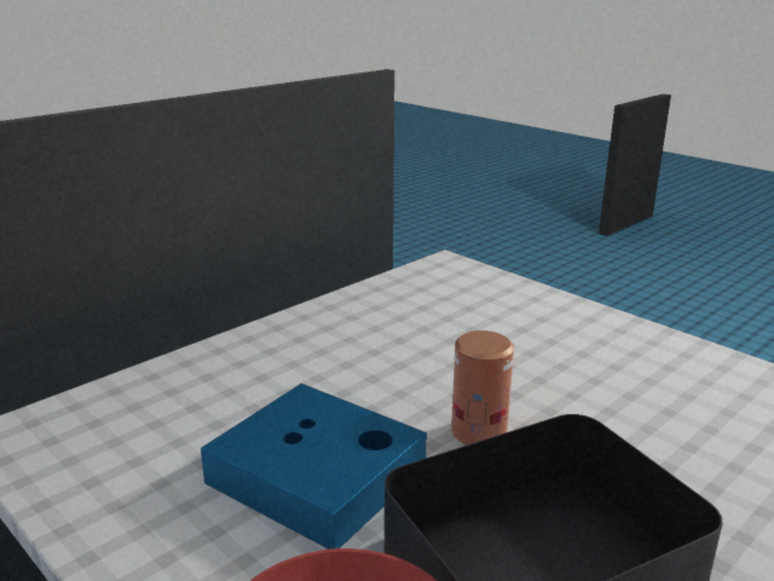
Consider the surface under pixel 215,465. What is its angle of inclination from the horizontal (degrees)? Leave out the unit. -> 90
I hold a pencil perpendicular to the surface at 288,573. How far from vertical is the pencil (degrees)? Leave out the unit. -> 53
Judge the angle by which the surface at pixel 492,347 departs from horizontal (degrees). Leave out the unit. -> 1
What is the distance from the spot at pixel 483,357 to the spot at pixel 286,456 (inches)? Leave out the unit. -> 9
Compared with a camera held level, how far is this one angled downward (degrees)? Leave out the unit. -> 24
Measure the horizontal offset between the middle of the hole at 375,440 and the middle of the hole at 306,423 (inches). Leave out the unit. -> 3
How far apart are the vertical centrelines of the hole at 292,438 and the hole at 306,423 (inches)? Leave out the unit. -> 1
